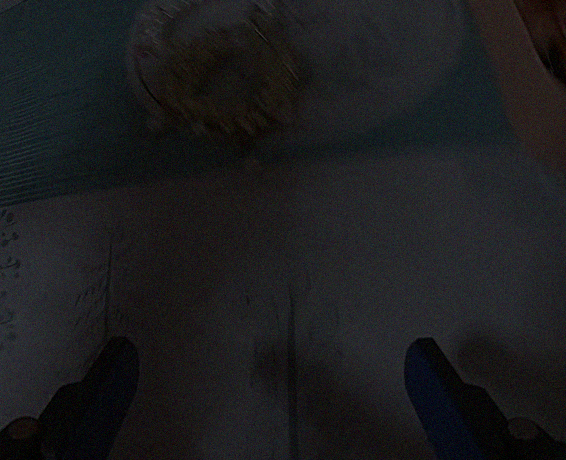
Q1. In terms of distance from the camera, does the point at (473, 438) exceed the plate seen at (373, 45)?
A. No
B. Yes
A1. A

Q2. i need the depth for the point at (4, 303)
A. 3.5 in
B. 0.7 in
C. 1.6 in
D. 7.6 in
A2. D

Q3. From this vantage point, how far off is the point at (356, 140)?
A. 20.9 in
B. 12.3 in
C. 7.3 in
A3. C

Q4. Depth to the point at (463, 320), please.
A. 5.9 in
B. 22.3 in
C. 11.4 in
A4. A

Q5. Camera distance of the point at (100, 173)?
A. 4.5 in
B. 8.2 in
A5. B

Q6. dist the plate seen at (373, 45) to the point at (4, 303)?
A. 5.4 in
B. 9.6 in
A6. B

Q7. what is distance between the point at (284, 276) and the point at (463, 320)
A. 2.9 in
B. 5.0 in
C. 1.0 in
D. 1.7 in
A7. A

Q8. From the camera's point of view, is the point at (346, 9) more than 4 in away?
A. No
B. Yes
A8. B

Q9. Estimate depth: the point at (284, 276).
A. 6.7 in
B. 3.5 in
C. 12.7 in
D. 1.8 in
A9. A

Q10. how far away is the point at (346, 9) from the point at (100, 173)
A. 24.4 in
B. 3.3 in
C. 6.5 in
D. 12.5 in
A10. C

